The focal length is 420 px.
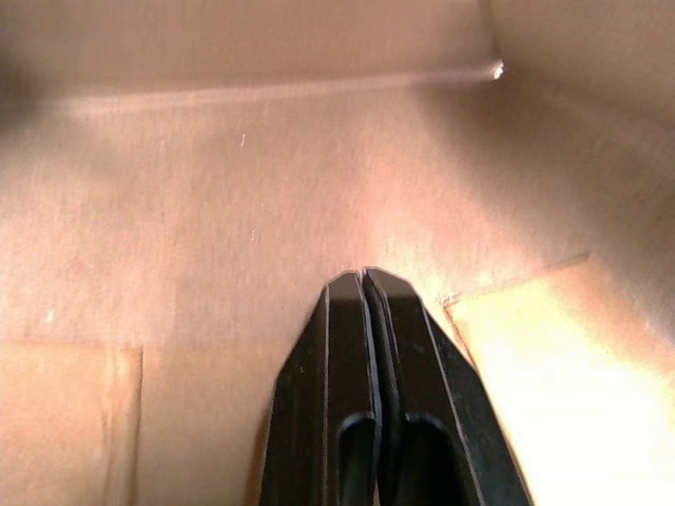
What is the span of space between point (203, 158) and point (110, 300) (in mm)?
50

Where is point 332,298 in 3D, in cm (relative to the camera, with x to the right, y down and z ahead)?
(0.0, 0.9, 7.9)

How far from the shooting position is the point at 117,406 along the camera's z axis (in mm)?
88

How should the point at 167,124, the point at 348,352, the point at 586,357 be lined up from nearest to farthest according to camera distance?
the point at 348,352
the point at 586,357
the point at 167,124

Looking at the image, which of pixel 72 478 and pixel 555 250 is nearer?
pixel 72 478

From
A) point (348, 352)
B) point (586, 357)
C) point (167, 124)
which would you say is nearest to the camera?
point (348, 352)

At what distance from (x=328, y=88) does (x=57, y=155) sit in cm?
9.1

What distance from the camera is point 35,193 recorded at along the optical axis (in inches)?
4.79

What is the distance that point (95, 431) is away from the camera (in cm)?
8.4

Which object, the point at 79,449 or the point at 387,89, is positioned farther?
the point at 387,89

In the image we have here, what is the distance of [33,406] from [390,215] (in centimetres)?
9.4

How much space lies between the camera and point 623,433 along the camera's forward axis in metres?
0.082

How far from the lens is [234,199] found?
4.73 inches

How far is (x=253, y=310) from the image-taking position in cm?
10.1

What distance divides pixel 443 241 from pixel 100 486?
9.3cm

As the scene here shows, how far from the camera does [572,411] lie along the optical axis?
0.085 m

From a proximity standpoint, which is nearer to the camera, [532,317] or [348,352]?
[348,352]

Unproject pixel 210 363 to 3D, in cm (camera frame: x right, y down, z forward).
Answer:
(-2.7, 2.5, 9.2)

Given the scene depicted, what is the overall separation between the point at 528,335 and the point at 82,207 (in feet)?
0.407

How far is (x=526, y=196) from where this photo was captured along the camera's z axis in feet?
0.389

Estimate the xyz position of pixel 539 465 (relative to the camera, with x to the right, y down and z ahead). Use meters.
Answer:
(0.040, 0.041, 0.079)

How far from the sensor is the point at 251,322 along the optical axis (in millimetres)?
99
